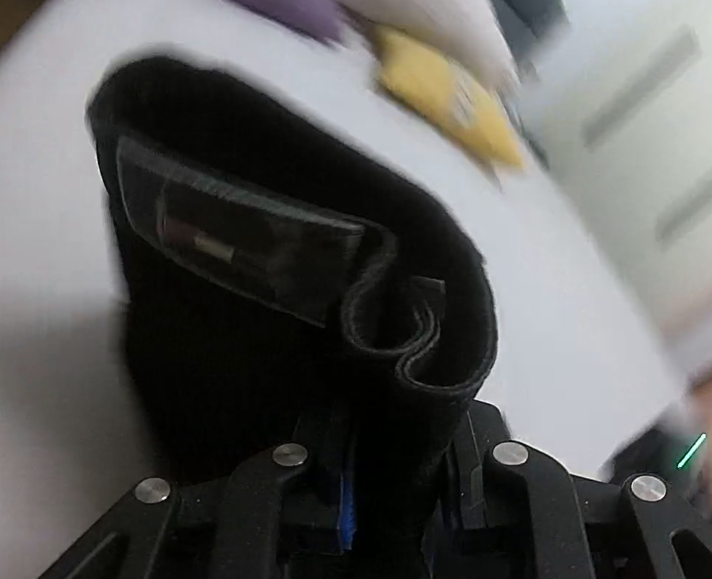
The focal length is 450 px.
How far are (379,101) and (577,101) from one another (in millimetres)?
2359

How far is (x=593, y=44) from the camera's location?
2256 mm

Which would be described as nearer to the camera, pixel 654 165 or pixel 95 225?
pixel 95 225

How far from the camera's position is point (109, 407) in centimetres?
21.6

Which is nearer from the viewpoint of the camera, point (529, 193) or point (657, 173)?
point (529, 193)

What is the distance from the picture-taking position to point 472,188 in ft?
2.84

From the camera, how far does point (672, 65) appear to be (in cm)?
205.5

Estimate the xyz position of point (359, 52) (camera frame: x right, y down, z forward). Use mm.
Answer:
(-3, -580, 1005)

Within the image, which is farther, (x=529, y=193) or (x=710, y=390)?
(x=710, y=390)

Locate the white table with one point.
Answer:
(9, 188)

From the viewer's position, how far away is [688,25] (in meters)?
1.94

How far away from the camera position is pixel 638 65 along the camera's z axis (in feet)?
7.28

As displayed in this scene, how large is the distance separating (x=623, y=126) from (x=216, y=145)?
2.92m

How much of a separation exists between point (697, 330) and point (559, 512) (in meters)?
2.79

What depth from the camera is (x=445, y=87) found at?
0.98 metres

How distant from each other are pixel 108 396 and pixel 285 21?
790 mm

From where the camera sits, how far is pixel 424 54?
1.08 m

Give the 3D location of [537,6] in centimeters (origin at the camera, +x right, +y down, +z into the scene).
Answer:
(92.0, -147.3, 188.0)
